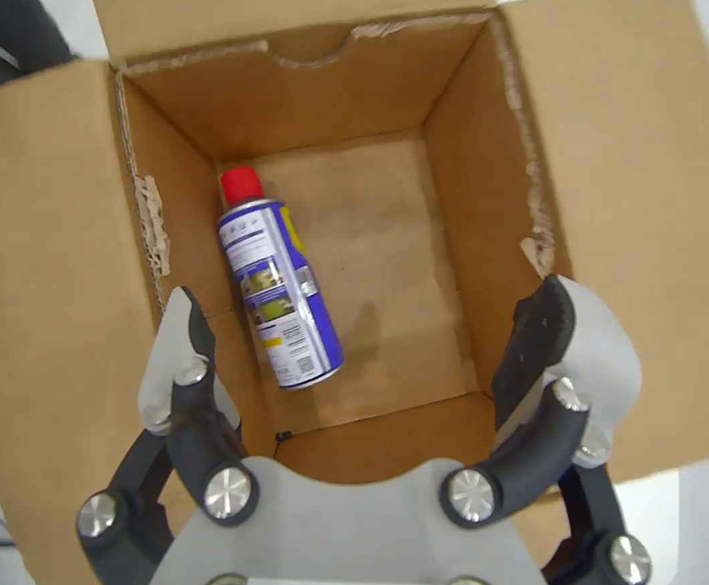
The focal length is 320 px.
Input: Which one's nearer, the spot at pixel (219, 466) or the spot at pixel (613, 277)?
A) the spot at pixel (219, 466)
B) the spot at pixel (613, 277)
Output: A) the spot at pixel (219, 466)
Input: How much is the distance from the spot at pixel (613, 277) to the spot at pixel (585, 332)?
A) 14.0 centimetres
B) 7.1 centimetres
Output: A) 14.0 centimetres
Input: Find which of the spot at pixel (108, 184) and the spot at pixel (585, 332) lies farther from the camera.
A) the spot at pixel (108, 184)
B) the spot at pixel (585, 332)
Output: A) the spot at pixel (108, 184)
Input: If I drew a straight line from the spot at pixel (219, 466) to the spot at pixel (594, 219), how long would it be?
A) 21.3 centimetres
B) 32.8 centimetres
Output: A) 21.3 centimetres
